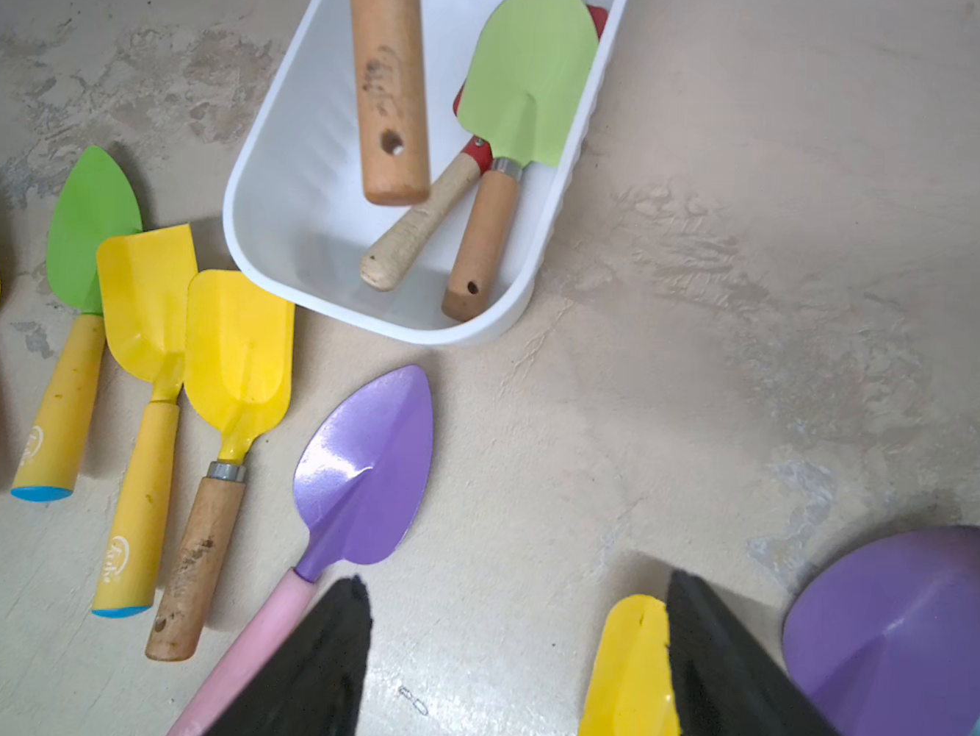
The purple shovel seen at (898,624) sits 0.22 m from the camera.
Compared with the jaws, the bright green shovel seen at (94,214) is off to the left.
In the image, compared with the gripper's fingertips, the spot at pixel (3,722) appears lower.
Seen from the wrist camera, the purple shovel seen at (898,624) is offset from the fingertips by 0.17 m to the right.
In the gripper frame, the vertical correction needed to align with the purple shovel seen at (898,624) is 0.12 m down.
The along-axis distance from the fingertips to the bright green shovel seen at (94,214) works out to 0.26 m.
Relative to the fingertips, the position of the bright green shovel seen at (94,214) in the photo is higher.
